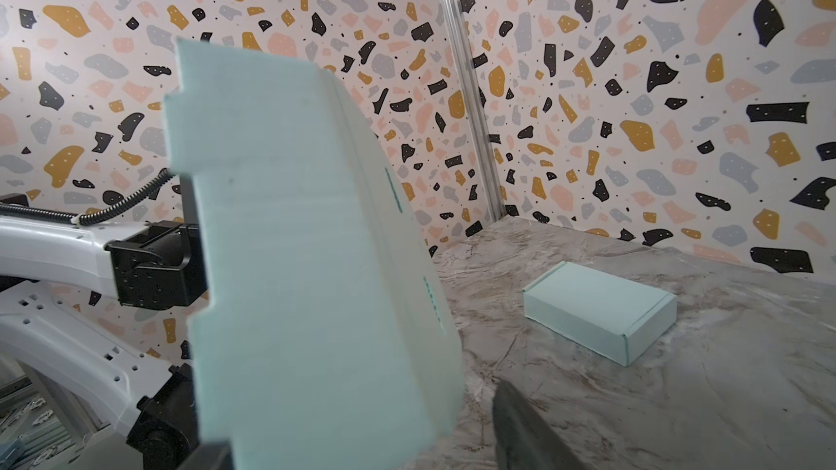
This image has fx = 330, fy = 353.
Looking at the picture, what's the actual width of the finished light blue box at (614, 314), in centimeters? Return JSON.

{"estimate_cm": 10.9}

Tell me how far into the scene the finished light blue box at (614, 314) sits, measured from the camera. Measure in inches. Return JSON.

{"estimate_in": 16.3}

